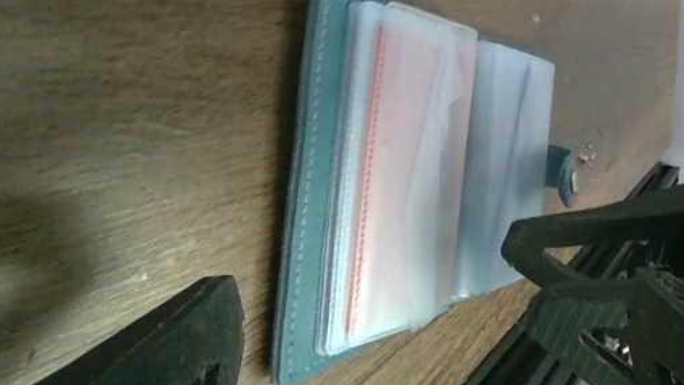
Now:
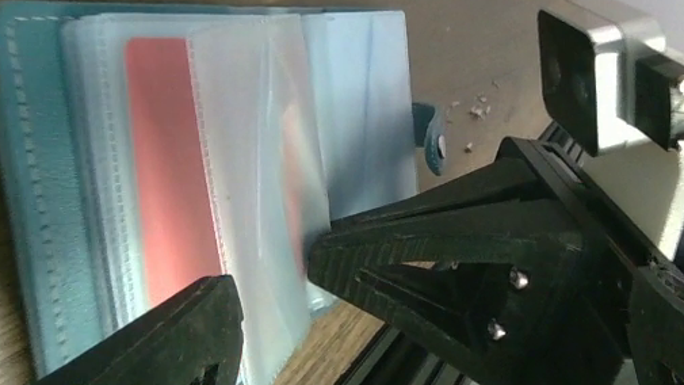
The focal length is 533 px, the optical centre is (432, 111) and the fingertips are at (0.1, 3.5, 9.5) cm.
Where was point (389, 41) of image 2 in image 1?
[540, 83]
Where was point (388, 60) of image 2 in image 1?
[537, 99]
